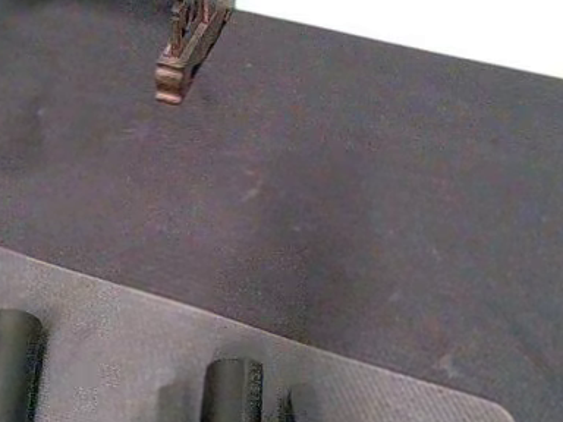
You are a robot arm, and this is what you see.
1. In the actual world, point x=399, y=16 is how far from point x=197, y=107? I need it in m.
My estimate is 0.131 m.
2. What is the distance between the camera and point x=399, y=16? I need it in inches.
Approximately 13.2 in.
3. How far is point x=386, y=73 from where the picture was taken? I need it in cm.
Maybe 32.6 cm.
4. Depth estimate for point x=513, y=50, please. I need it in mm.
About 335 mm from the camera.
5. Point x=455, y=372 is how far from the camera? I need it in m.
Somewhere near 0.208 m.
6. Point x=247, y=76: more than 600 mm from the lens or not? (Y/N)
N
